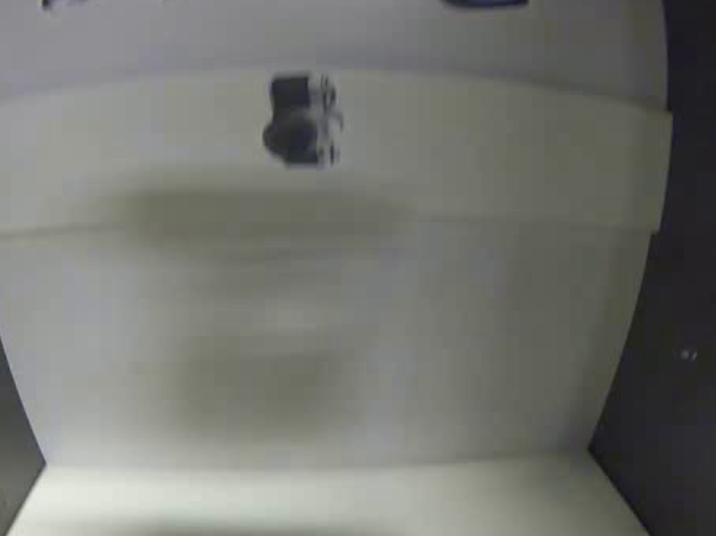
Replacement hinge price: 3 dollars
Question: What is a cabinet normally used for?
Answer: A cabinet is normally used for storing things.

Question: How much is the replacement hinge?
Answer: The replacement hinge costs 3 dollars.

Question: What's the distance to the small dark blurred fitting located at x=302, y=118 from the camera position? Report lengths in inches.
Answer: 8.3 in

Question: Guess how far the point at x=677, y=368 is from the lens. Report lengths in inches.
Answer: 8.9 in

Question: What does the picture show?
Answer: It shows a blurry view of a pale, boxy interior with dark areas at the sides and a small dark fitting on a pale band.

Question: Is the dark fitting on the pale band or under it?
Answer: On

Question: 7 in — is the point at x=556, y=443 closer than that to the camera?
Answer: no

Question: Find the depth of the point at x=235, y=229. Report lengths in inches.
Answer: 8.8 in

